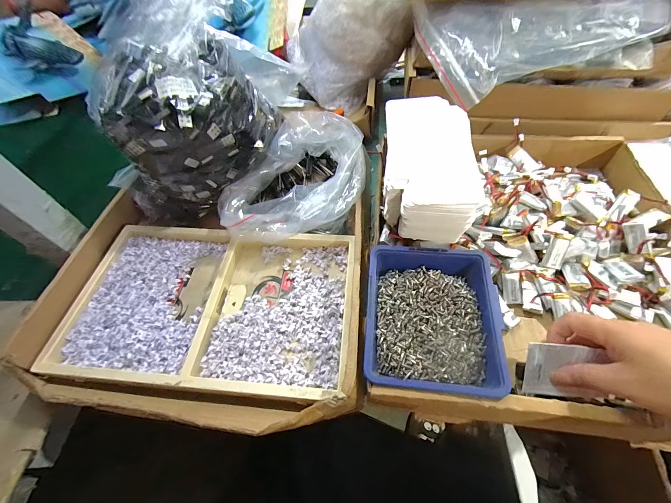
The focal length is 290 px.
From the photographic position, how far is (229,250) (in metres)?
0.38

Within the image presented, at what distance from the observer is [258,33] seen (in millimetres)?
638

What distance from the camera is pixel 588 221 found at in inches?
13.55

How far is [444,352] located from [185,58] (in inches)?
16.92

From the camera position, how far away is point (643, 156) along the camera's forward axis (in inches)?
16.63

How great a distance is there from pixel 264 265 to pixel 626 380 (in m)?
0.36

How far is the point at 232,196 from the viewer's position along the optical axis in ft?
1.27

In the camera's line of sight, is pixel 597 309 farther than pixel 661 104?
No

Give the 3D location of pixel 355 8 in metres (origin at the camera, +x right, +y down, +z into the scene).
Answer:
(0.033, -0.402, 0.480)

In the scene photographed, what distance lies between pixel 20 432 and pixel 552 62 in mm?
721

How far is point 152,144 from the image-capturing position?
1.031 feet

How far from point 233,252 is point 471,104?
355 mm

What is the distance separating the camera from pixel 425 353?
0.28m

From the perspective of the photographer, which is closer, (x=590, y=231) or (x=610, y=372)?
(x=610, y=372)

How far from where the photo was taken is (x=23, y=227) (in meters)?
0.32

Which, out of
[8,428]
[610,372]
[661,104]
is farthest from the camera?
[661,104]

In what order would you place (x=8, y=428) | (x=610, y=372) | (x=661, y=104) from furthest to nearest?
(x=661, y=104) > (x=8, y=428) > (x=610, y=372)

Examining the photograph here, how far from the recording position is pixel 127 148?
32.3 cm

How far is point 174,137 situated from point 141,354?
0.763ft

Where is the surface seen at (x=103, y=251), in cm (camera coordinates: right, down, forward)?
(-30.4, 0.0, 38.1)

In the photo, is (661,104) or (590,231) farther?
(661,104)

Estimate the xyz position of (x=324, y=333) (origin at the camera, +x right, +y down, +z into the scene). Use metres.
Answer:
(-0.012, 0.091, 0.321)

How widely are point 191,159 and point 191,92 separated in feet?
0.23
